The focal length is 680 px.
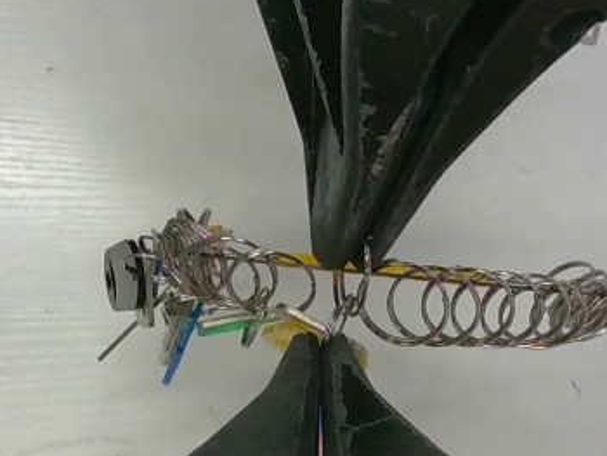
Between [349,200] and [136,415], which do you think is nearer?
[349,200]

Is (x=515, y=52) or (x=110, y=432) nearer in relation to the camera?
(x=515, y=52)

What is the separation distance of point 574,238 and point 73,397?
0.898 ft

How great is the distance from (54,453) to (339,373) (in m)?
0.222

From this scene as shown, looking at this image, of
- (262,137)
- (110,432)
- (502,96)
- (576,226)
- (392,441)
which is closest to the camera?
(392,441)

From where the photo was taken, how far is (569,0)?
90 mm

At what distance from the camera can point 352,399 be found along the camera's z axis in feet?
0.329

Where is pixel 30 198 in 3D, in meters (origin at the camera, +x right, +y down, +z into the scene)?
(-0.120, -0.013, 0.305)

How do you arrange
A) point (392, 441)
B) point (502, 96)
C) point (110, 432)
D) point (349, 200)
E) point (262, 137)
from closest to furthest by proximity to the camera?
point (392, 441), point (502, 96), point (349, 200), point (110, 432), point (262, 137)

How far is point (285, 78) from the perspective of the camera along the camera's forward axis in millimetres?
150

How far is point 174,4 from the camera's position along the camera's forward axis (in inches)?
13.23

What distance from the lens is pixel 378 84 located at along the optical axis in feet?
0.339

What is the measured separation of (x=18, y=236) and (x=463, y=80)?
0.811ft

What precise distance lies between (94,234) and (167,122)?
0.063 m

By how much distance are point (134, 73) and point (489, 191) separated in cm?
19.2

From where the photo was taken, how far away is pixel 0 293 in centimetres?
29.5

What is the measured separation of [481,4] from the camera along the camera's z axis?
0.097 m

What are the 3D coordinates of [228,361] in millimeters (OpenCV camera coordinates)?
(-35, 62, 314)

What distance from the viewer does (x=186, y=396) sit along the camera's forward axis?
0.307 meters

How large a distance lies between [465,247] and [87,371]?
197 mm

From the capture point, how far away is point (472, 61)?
103 millimetres

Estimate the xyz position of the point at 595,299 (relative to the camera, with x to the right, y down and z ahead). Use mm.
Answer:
(72, 18, 164)

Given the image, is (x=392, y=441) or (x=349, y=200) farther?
(x=349, y=200)
